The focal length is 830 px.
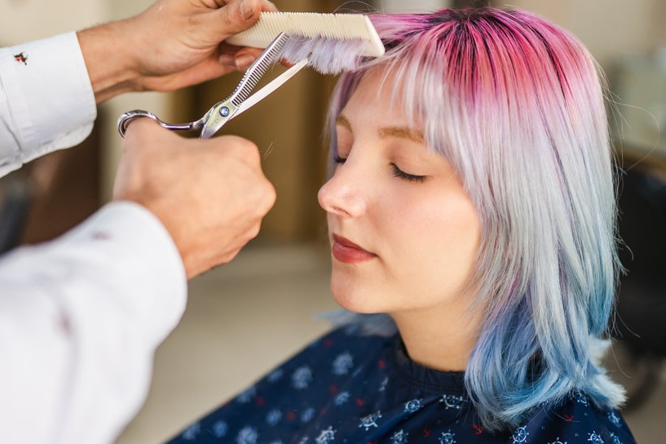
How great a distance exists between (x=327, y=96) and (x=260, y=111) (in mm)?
547

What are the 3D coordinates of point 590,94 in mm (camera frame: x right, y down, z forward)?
(325, -162, 1081)

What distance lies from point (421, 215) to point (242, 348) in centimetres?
257

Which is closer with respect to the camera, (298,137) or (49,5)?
(49,5)

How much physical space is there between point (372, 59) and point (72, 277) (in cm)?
59

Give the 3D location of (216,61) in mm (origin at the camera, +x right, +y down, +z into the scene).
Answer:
(-165, -226, 1166)

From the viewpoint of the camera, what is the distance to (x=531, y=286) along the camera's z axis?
42.4 inches

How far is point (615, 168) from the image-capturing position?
53.1 inches

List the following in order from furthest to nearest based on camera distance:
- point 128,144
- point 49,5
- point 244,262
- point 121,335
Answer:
point 244,262 → point 49,5 → point 128,144 → point 121,335

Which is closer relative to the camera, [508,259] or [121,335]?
[121,335]

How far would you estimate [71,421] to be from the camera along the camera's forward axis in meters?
0.56

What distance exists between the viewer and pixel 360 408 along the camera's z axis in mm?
1272

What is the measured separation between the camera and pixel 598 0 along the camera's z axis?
3496 mm

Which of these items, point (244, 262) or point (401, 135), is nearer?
point (401, 135)

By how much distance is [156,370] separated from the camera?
3.21 metres

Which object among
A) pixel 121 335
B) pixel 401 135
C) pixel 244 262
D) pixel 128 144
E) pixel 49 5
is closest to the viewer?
pixel 121 335

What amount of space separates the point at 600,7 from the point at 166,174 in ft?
10.5

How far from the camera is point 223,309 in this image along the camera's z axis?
3947mm

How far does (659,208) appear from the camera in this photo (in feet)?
8.10

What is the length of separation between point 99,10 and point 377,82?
9.72 feet

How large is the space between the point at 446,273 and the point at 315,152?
401 centimetres

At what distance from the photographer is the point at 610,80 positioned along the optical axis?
351 cm

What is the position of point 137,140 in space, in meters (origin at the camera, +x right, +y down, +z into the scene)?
(-0.18, -0.07, 0.74)
